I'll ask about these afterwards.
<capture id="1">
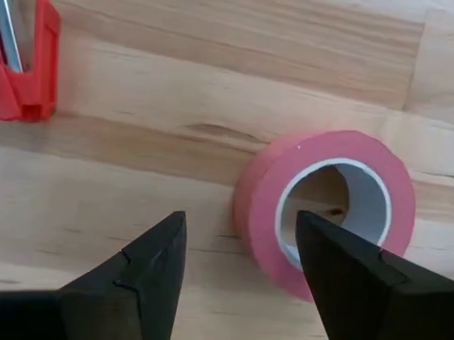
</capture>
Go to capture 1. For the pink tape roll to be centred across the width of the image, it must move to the left.
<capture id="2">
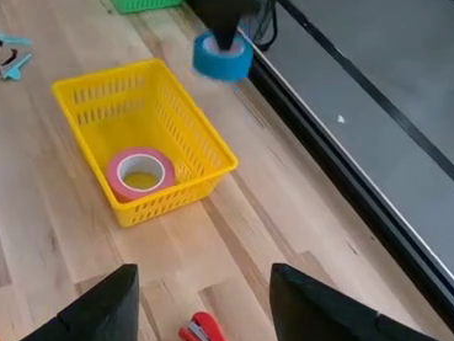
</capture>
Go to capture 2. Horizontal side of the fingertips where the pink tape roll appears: left
